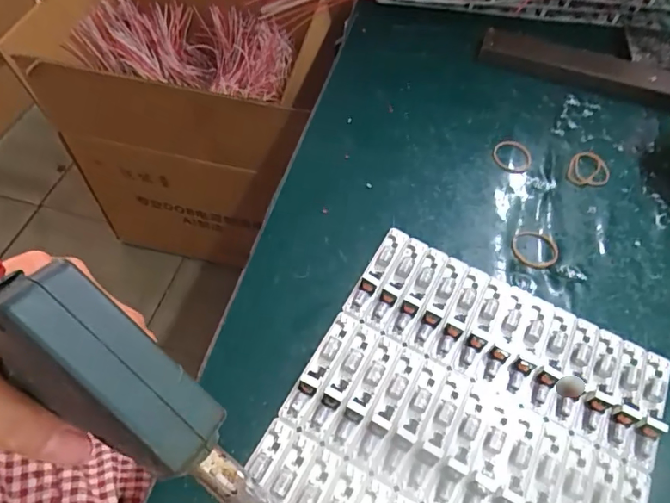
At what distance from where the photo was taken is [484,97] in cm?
42.3

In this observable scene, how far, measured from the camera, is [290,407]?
27.4 cm

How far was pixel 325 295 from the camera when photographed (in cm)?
31.5

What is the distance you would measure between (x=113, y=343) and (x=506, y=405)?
0.218 m

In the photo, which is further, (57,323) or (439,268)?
(439,268)

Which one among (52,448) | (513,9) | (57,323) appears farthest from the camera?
(513,9)

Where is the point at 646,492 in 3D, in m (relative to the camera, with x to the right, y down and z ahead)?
(0.166, 0.128, 0.259)

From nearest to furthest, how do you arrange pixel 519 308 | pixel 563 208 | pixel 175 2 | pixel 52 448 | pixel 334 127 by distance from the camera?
pixel 52 448, pixel 519 308, pixel 563 208, pixel 334 127, pixel 175 2

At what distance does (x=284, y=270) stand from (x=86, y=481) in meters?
0.219

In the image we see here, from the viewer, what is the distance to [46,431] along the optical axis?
0.631 ft

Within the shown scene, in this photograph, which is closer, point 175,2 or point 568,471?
point 568,471

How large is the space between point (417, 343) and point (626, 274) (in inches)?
6.21

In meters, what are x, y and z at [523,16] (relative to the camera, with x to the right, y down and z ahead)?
(0.182, -0.226, 0.471)

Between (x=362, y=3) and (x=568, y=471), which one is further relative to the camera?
(x=362, y=3)

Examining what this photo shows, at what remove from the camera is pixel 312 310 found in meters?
0.309

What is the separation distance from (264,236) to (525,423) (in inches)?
7.91

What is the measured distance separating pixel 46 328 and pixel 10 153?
1414 millimetres

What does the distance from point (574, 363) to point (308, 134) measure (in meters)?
0.255

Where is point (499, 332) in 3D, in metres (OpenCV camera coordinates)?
(0.102, 0.050, 0.302)

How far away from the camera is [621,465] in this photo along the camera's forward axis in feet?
0.872

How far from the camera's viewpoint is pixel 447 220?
1.164ft

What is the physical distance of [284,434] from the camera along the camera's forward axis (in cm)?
26.8

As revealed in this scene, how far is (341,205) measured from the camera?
1.160ft
